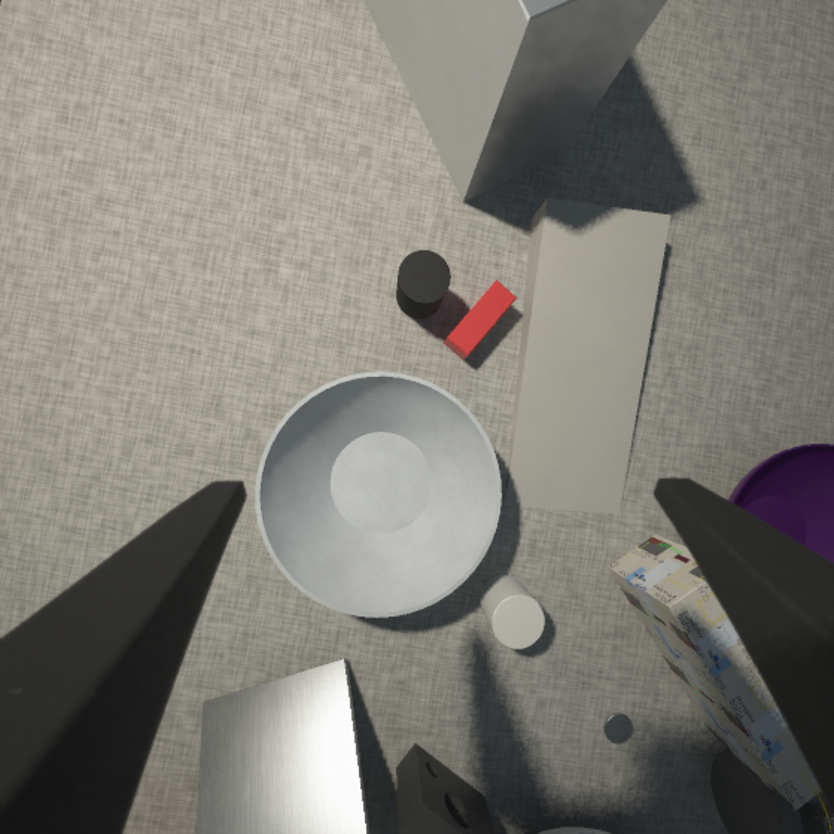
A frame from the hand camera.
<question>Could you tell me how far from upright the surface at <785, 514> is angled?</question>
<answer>90 degrees</answer>
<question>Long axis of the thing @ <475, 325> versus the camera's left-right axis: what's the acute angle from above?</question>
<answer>50 degrees</answer>
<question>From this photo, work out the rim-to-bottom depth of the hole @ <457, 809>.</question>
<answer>0.3 in</answer>
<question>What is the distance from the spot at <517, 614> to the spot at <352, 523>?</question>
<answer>4.7 in</answer>
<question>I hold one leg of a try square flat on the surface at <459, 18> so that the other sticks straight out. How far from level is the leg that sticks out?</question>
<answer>0 degrees</answer>
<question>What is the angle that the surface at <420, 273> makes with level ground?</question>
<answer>0 degrees</answer>
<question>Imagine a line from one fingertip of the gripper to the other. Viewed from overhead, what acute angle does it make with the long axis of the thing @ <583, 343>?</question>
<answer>84 degrees</answer>
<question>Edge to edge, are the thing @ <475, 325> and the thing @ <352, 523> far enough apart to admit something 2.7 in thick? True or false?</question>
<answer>False</answer>
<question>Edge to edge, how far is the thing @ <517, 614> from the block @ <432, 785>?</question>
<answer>3.9 in</answer>
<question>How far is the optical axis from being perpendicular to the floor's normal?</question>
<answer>86 degrees</answer>
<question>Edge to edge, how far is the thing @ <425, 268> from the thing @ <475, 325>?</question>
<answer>0.7 in</answer>
